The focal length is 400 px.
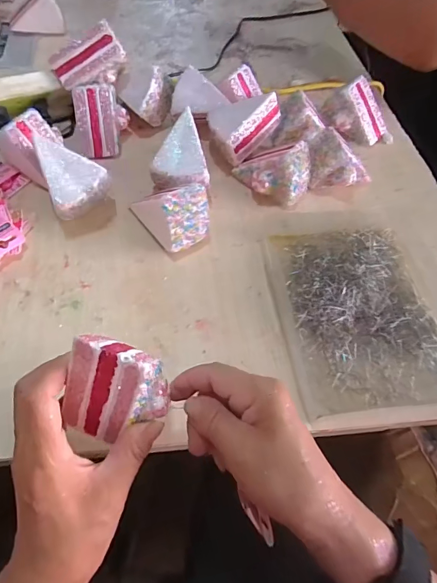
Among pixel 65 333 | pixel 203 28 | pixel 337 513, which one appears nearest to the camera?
pixel 337 513

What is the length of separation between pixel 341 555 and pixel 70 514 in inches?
6.00

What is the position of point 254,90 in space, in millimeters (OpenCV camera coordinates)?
(51, -289, 548)

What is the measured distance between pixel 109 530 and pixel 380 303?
31.9 centimetres

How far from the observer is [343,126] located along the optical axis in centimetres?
56.2

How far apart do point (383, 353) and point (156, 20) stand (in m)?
0.736

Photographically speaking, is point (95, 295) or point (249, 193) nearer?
point (95, 295)

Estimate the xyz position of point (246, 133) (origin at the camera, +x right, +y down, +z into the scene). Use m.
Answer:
(0.034, -0.196, 0.477)

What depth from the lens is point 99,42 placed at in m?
0.465

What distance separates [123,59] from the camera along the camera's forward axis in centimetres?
47.8

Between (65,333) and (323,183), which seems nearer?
(65,333)

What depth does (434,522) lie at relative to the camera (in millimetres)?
446

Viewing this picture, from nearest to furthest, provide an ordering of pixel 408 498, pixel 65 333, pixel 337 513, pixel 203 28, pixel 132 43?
pixel 337 513 → pixel 65 333 → pixel 408 498 → pixel 132 43 → pixel 203 28

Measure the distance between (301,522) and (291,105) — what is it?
46.9 centimetres

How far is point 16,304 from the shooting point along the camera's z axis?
37.9 centimetres

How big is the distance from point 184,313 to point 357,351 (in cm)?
17.0

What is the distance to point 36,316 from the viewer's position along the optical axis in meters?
0.377

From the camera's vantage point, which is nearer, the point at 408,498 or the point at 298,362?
the point at 298,362

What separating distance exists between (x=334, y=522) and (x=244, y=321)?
19.9 cm

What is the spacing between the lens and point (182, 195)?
1.291 ft

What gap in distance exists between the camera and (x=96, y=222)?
445 millimetres

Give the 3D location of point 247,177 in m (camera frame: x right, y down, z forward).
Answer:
(0.037, -0.145, 0.492)

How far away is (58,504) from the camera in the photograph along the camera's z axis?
22.7 cm
